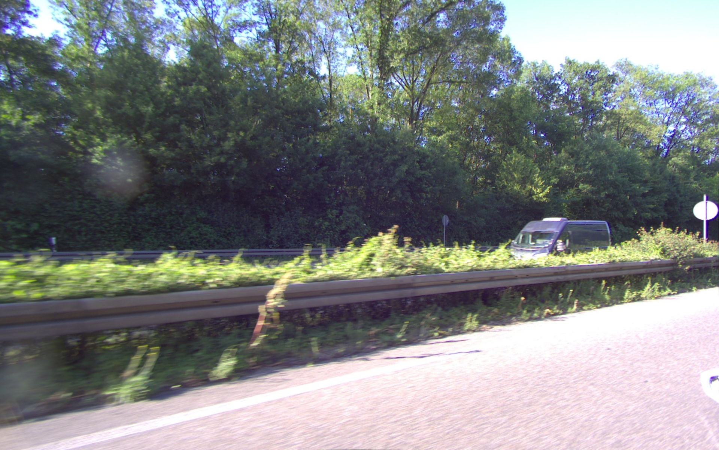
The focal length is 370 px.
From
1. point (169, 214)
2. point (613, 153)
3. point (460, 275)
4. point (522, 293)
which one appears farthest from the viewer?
point (613, 153)

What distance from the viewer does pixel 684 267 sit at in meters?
10.7

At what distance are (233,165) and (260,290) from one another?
15.5 metres

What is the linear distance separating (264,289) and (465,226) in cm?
2911

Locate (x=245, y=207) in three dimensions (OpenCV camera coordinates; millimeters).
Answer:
(-6787, -1129, 21514)

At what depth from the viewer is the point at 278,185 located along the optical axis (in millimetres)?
23429

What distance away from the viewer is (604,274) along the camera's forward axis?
909 centimetres

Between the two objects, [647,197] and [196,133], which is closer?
[196,133]

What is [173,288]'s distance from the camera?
3846 mm

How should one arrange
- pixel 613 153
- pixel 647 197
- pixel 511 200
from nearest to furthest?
pixel 511 200
pixel 647 197
pixel 613 153

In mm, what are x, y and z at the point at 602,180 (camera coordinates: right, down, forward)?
(26974, -5081, 41396)

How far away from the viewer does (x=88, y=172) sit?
1707 cm

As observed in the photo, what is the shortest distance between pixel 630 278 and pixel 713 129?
69.1 m

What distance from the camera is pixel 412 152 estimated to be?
2635 centimetres

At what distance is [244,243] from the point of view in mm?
21009

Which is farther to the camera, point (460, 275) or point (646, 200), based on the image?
point (646, 200)

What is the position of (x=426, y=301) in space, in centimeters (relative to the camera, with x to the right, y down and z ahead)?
(110, 121, 632)

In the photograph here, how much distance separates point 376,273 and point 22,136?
1982 centimetres

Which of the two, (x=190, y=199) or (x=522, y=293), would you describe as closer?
(x=522, y=293)

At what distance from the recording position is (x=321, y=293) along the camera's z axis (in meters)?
4.77

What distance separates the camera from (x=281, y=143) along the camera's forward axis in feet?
77.4

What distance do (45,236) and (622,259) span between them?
21.5 meters

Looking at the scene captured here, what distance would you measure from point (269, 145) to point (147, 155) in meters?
6.22
